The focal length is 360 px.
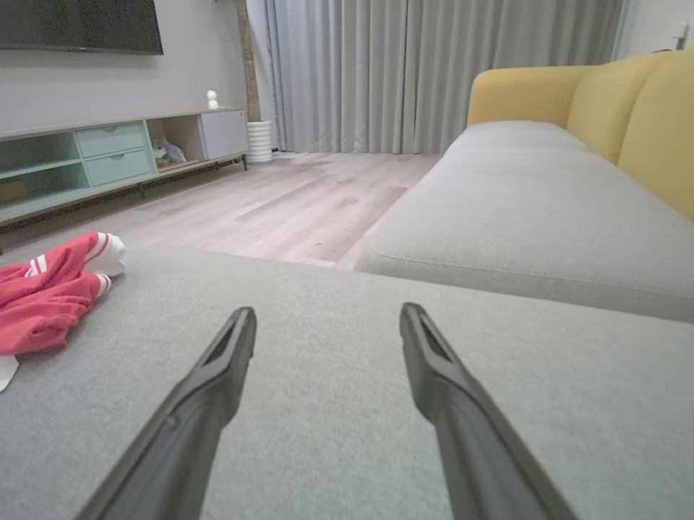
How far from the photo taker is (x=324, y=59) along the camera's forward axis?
3.60m

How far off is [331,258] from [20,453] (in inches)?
47.51

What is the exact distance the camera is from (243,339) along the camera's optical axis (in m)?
0.09

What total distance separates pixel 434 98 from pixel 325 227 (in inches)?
90.75

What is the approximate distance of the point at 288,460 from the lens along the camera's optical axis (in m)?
0.19

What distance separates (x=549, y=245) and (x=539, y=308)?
0.23 meters

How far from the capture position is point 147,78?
2.50 meters

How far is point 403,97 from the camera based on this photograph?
348.1cm

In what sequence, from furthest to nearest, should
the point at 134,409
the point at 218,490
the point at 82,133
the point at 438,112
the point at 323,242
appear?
the point at 438,112 > the point at 82,133 > the point at 323,242 > the point at 134,409 > the point at 218,490

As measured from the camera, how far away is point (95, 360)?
0.27 meters

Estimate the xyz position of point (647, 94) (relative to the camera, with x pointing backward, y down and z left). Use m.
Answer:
(-1.165, -0.512, -0.927)

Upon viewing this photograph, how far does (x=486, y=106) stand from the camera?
100.49 inches

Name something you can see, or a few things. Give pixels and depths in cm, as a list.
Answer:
- garment [6,308]: 29.0 cm

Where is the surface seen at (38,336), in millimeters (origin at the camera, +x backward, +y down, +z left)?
(-263, 61, 248)

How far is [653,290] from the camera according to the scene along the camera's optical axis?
45.9 cm

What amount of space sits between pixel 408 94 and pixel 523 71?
1205 millimetres

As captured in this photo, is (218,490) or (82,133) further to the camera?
(82,133)

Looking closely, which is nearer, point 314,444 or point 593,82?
point 314,444
